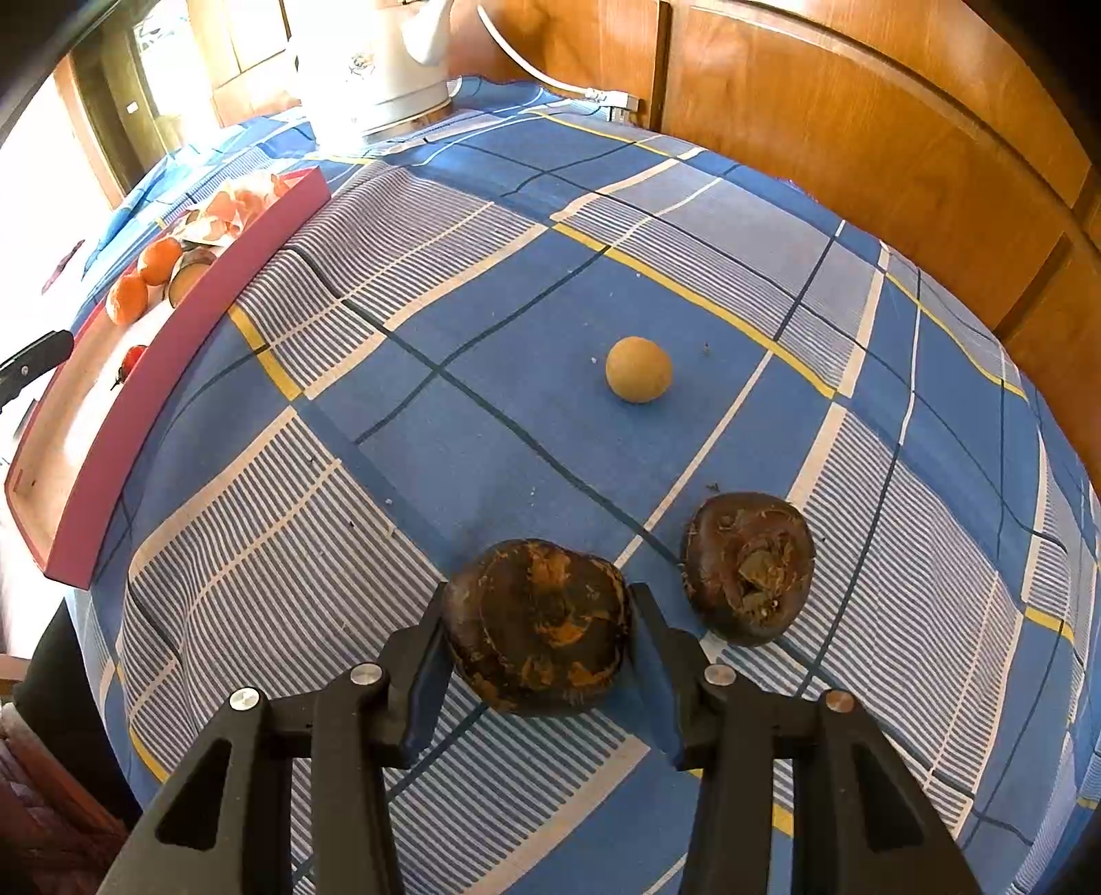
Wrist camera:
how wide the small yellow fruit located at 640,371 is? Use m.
roughly 0.024m
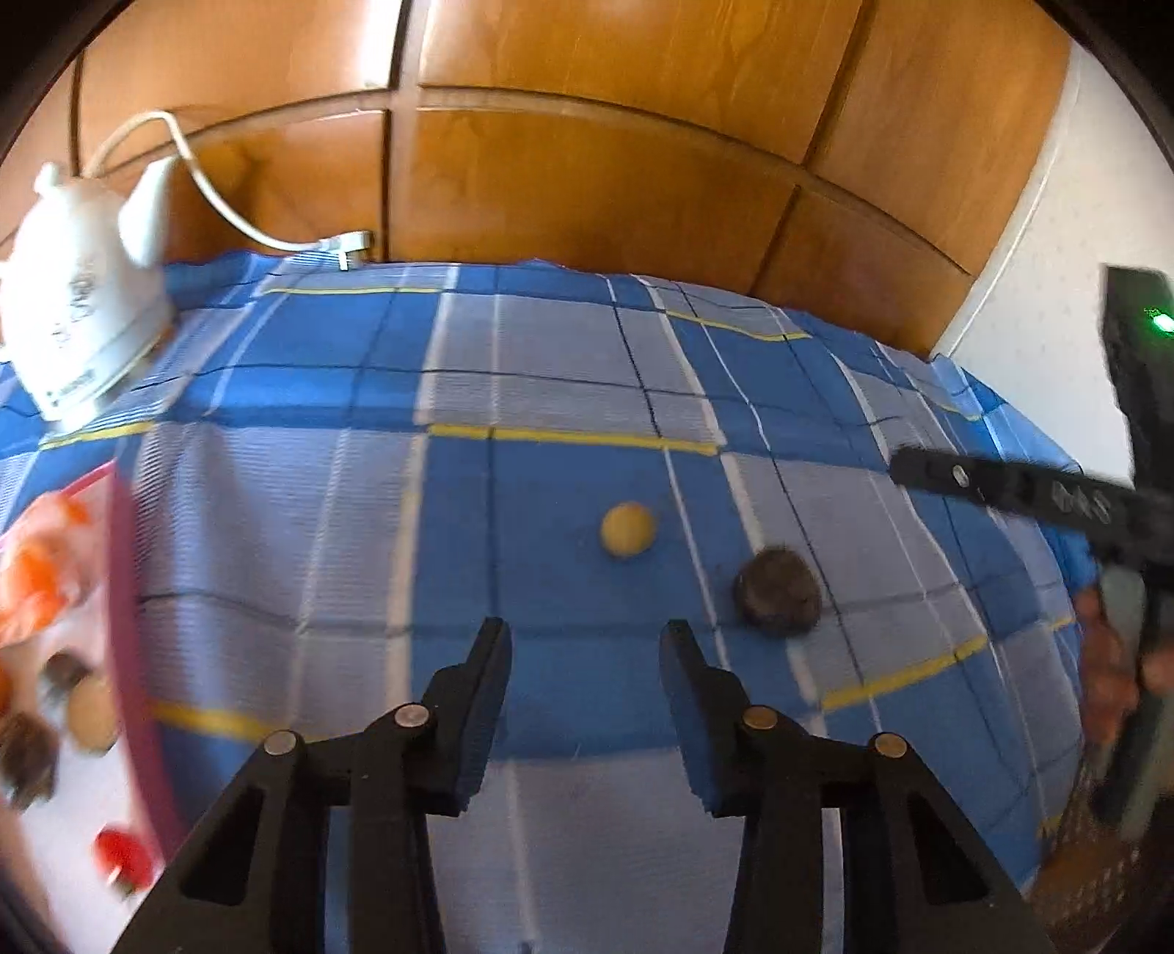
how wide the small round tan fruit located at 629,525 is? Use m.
roughly 0.026m
